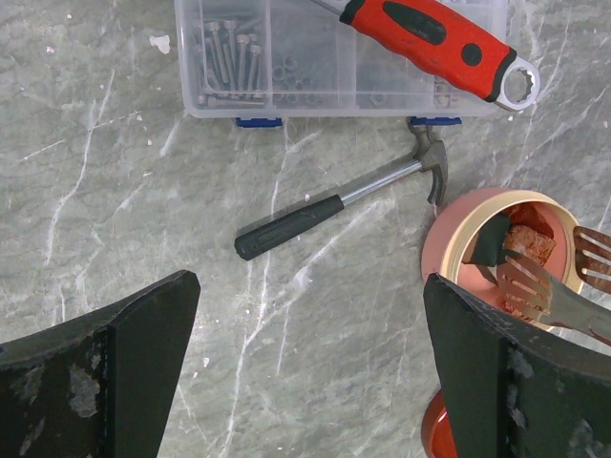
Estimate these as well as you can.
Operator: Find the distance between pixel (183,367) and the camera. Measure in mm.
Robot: 310 mm
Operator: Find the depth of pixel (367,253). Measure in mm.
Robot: 318 mm
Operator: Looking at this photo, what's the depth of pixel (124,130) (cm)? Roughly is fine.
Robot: 27 cm
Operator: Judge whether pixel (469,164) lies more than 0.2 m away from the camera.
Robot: Yes
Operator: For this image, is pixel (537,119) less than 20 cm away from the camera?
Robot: No
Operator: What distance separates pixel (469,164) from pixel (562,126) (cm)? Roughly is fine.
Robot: 9 cm
